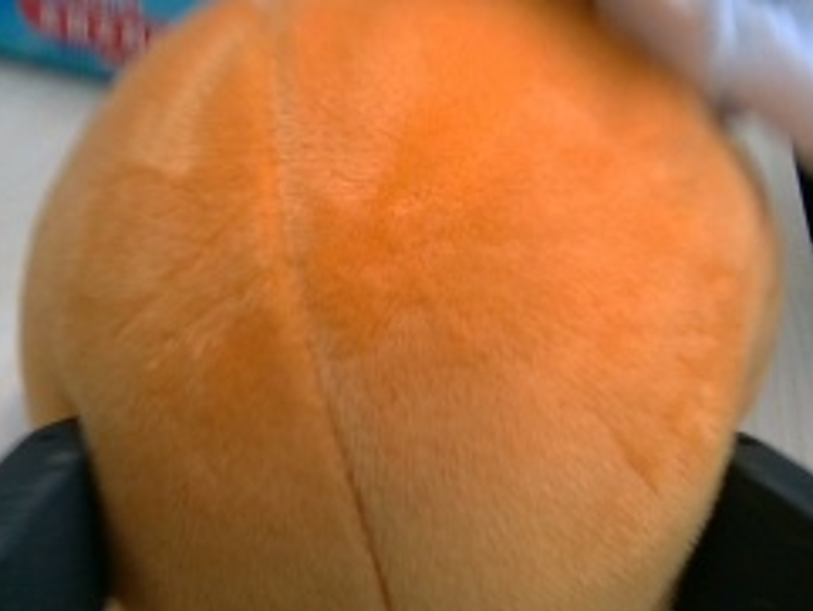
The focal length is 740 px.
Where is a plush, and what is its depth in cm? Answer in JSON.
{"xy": [403, 278], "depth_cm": 6.6}
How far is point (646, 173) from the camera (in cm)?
7.1
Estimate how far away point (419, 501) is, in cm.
6.6
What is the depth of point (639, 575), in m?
0.07
